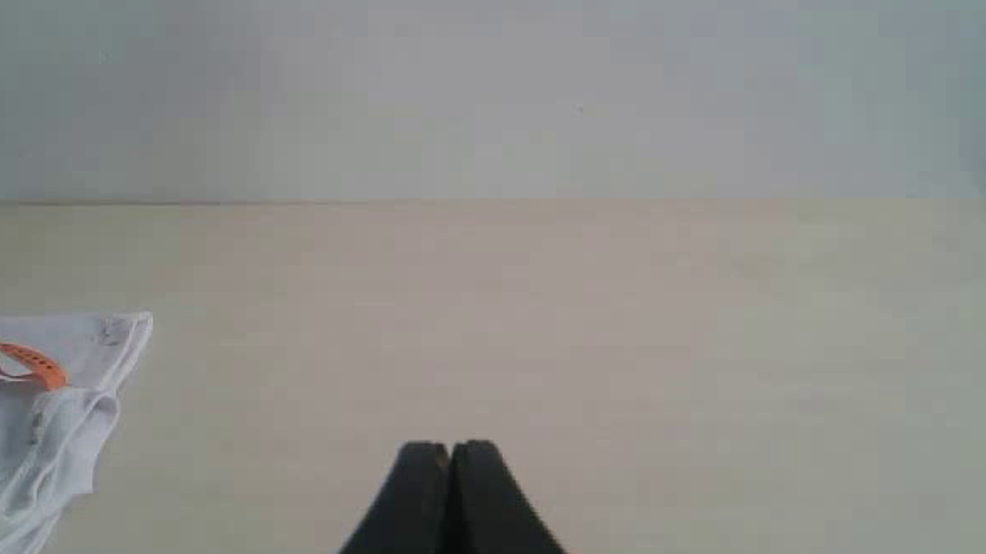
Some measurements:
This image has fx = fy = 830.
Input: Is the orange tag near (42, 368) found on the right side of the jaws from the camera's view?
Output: No.
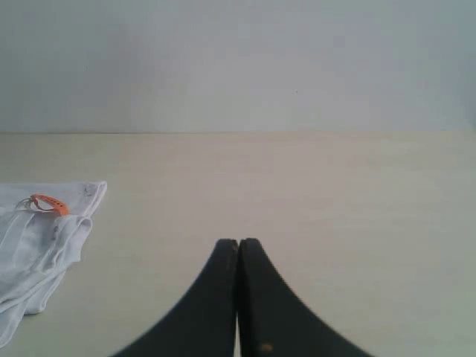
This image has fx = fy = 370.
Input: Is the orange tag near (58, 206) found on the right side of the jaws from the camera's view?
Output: No.
